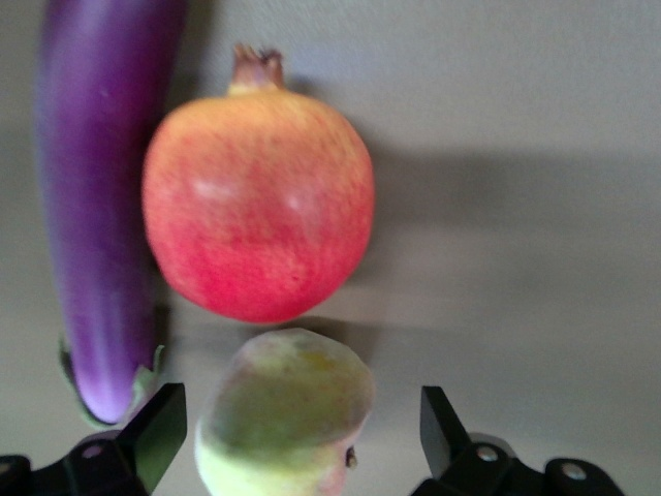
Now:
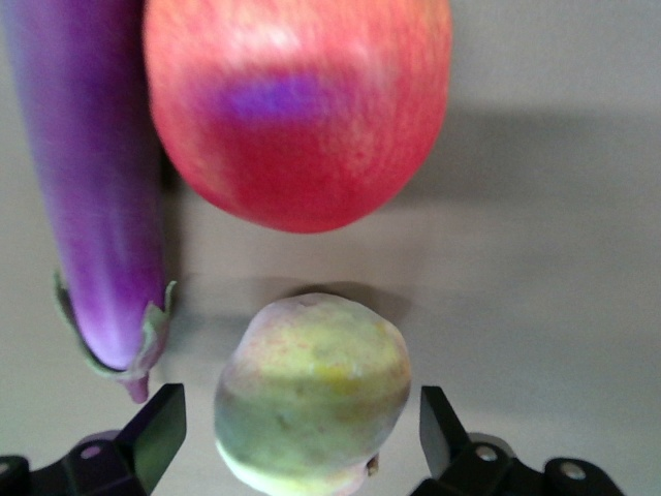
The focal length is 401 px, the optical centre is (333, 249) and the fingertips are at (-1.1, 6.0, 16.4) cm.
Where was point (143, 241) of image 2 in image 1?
[135, 315]
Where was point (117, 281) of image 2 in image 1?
[112, 349]
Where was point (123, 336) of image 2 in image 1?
[116, 394]
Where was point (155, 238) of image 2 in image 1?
[146, 311]
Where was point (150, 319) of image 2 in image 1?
[139, 379]
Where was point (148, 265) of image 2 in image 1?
[139, 333]
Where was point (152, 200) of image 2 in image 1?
[144, 281]
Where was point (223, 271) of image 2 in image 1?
[205, 334]
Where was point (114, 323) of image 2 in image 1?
[108, 384]
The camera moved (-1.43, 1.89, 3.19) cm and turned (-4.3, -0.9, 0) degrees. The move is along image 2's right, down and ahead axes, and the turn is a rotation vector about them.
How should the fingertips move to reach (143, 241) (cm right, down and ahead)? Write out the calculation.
Match in image 1: (135, 315)
Lens distortion: small
Without the rotation = (135, 315) rotated by (4.3, 0.9, 0) degrees = (145, 284)
Shift in y = 284 - 241 = 43 px
Pixels from centre = 284 - 249 = 35 px
Depth = (focal length × move down - pixels from centre × move ahead) / shift = (401 × 1.89 - 35 × 3.19) / 43 = (757.89 - 111.65) / 43 = 646.24 / 43 = 15.0 cm
Right of the camera = (x - centre x) × depth / focal length = (143 - 333) × 15.0 / 401 = -7.1 cm
Down from the camera = (y - centre y) × depth / focal length = (241 - 249) × 15.0 / 401 = -0.3 cm
From the fingertips = (right, down, depth) - fingertips = (-7.1, -0.3, 15.0) - (-1.1, 6.0, 16.4) = (-6.0, -6.3, -1.4) cm
Would the fingertips close on that exact spot? no
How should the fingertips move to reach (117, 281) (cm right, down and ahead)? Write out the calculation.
Match in image 1: (112, 349)
Lens distortion: small
Without the rotation = (112, 349) rotated by (4.3, 0.9, 0) degrees = (123, 317)
Shift in y = 317 - 281 = 36 px
Pixels from centre = 317 - 249 = 68 px
Depth = (focal length × move down - pixels from centre × move ahead) / shift = (401 × 1.89 - 68 × 3.19) / 36 = (757.89 - 216.92) / 36 = 540.97 / 36 = 15.0 cm
Right of the camera = (x - centre x) × depth / focal length = (117 - 333) × 15.0 / 401 = -8.1 cm
Down from the camera = (y - centre y) × depth / focal length = (281 - 249) × 15.0 / 401 = 1.2 cm
From the fingertips = (right, down, depth) - fingertips = (-8.1, 1.2, 15.0) - (-1.1, 6.0, 16.4) = (-7.0, -4.8, -1.4) cm
Would the fingertips close on that exact spot? no
